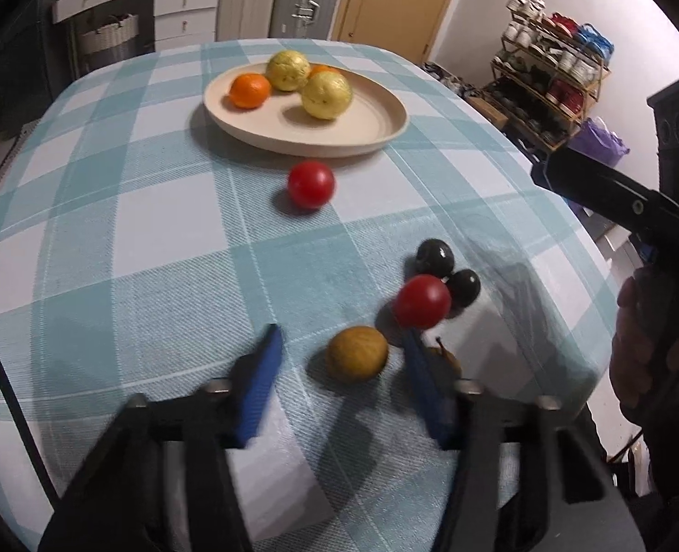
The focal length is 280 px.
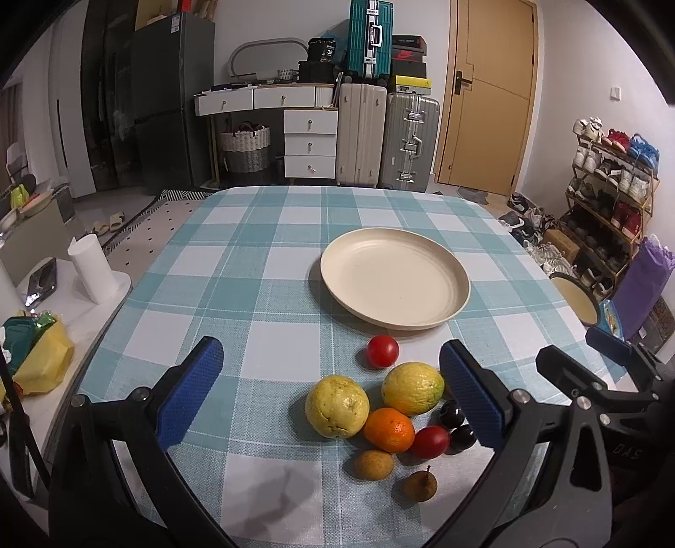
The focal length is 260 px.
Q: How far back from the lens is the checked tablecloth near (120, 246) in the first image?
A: about 151 millimetres
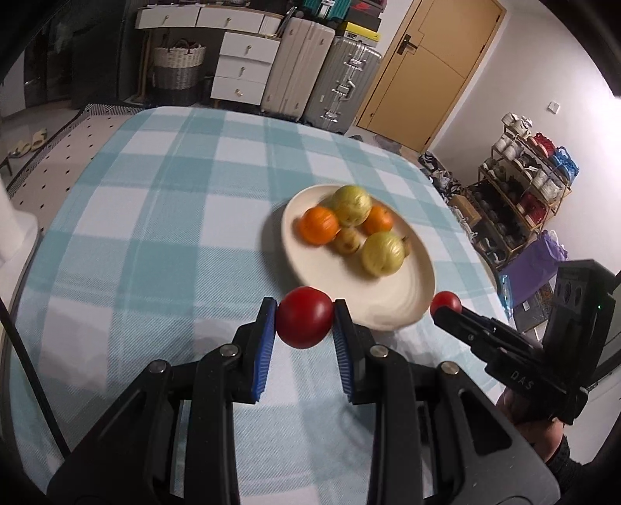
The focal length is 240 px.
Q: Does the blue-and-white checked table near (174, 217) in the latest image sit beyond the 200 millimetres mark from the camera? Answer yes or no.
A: yes
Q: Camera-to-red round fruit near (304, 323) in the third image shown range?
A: about 107 millimetres
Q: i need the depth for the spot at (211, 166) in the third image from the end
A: about 203 millimetres
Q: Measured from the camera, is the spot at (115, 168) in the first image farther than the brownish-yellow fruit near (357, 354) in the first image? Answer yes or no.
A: yes
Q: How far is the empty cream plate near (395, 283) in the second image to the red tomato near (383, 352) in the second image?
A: about 140 millimetres
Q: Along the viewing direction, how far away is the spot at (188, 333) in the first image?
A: about 138 millimetres
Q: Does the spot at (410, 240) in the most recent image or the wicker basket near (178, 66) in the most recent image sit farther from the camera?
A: the wicker basket near (178, 66) in the most recent image
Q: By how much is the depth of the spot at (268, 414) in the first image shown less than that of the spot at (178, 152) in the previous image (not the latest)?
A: 1562 millimetres
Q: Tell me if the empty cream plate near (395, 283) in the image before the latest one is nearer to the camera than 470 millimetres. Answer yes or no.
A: yes
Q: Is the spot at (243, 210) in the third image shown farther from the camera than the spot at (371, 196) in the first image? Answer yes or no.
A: yes
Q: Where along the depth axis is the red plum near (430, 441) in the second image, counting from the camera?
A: about 167 millimetres
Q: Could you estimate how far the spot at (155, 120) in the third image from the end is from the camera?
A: about 224 millimetres
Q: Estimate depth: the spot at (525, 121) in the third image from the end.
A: about 1344 millimetres
